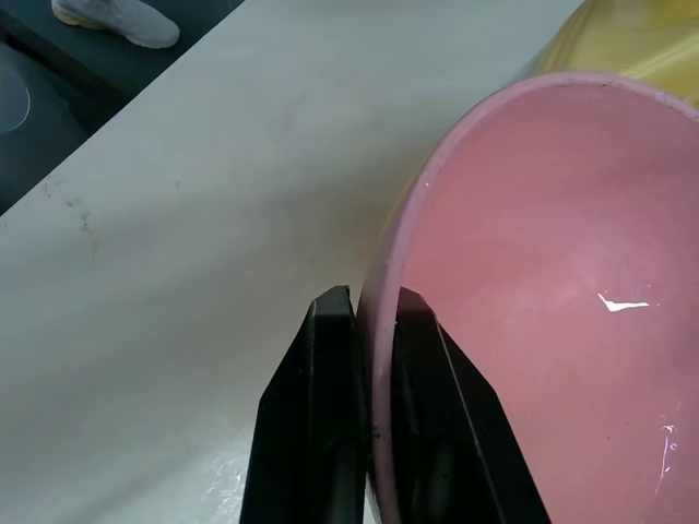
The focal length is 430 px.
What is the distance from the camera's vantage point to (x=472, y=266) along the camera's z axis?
5.29 inches

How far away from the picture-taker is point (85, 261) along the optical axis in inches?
8.92

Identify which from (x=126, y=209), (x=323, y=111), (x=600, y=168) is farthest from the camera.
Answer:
(x=323, y=111)

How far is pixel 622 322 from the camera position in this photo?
0.15 m

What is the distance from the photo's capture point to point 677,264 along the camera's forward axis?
0.14 meters

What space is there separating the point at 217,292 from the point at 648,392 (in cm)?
20.3

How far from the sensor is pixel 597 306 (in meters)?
0.15

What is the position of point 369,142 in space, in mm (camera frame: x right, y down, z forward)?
(18, -85, 306)

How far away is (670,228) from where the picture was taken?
0.14 meters

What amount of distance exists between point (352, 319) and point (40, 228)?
220 millimetres

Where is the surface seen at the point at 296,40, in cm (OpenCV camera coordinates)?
(-3.4, -15.9, 30.9)

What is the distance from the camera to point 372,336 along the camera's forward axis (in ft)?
0.23

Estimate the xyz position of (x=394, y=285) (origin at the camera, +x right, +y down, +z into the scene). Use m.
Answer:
(0.008, 0.004, 0.071)

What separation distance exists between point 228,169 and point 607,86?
21.8 centimetres

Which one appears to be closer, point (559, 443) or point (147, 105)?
point (559, 443)

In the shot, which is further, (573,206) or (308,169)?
(308,169)

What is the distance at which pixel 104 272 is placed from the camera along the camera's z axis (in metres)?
0.23

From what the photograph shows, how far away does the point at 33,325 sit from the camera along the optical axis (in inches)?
8.39

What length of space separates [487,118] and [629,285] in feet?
0.34

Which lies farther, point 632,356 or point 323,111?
point 323,111

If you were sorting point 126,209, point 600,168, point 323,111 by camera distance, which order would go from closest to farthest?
point 600,168 → point 126,209 → point 323,111

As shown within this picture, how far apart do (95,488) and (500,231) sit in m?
0.22

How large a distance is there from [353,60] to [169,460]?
0.945ft
